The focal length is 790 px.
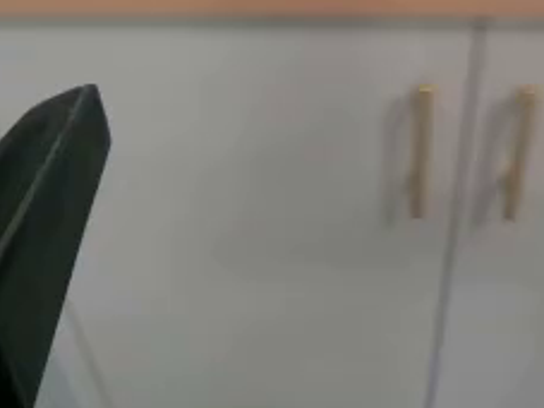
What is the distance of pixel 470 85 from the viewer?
57.3 cm

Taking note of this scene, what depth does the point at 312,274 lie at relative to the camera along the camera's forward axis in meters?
0.764

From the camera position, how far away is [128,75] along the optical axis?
585 millimetres

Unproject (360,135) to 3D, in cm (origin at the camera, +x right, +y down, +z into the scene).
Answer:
(7.1, -5.5, 62.1)

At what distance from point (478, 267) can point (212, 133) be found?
0.293 m

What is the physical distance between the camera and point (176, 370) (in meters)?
0.912

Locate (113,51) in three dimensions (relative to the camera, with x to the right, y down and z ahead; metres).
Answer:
(-0.114, -0.111, 0.568)

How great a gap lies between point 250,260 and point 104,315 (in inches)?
7.21

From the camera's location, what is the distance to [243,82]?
0.585 metres

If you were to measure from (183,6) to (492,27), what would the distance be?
215 millimetres

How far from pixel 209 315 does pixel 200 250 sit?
10.9 cm

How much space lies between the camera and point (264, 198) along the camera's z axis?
26.88 inches

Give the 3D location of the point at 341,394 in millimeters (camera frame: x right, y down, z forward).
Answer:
(83, 223, 938)

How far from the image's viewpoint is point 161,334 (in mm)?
857

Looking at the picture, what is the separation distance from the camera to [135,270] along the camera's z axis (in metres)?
0.771

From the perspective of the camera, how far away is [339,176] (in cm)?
65.7

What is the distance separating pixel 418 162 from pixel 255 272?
0.220 metres

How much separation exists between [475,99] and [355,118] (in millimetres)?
94
